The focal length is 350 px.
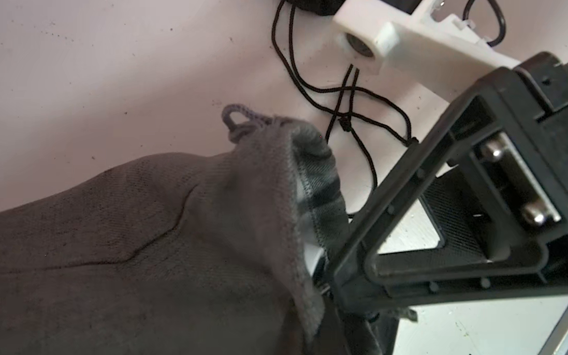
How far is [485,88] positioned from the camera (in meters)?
0.107

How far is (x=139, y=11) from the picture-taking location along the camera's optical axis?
0.267 metres

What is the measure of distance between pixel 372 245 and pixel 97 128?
218 mm

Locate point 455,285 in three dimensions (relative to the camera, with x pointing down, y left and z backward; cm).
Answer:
(3.3, -5.7, -11.8)

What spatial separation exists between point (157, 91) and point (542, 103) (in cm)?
24.3

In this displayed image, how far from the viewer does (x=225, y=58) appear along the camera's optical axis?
0.899 ft

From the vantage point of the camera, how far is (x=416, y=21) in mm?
147

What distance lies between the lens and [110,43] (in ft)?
0.859

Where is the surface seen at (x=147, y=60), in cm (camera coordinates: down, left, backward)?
(-8.6, 10.4, -26.5)

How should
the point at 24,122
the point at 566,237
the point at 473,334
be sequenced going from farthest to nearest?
the point at 473,334, the point at 24,122, the point at 566,237

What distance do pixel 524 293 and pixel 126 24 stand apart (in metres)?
0.290

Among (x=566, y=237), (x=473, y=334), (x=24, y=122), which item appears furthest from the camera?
(x=473, y=334)

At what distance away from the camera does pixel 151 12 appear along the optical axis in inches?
10.55

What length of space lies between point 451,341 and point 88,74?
336mm

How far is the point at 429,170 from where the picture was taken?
0.119 metres

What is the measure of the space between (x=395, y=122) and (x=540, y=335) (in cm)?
20.4

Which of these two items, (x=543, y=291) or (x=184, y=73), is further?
(x=184, y=73)

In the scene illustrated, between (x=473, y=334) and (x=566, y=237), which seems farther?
(x=473, y=334)

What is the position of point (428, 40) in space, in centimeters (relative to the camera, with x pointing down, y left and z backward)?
(-5.8, -6.5, -14.6)

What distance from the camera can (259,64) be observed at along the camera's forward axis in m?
0.278

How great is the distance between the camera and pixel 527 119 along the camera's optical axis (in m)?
0.104

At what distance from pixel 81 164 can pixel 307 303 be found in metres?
0.221

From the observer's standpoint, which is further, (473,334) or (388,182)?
(473,334)
